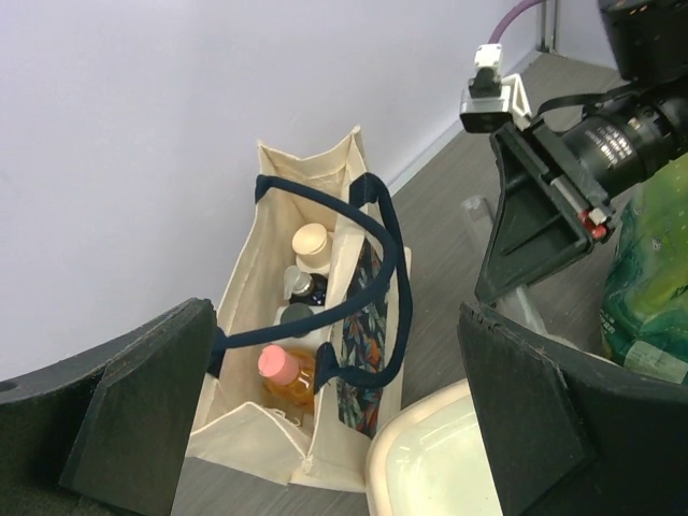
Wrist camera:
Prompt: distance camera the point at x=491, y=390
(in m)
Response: 0.118

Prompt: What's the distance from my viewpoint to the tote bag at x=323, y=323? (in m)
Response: 0.334

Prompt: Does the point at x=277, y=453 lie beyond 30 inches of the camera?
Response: no

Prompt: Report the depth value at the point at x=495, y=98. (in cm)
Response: 32.1

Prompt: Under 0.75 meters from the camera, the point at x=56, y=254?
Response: yes

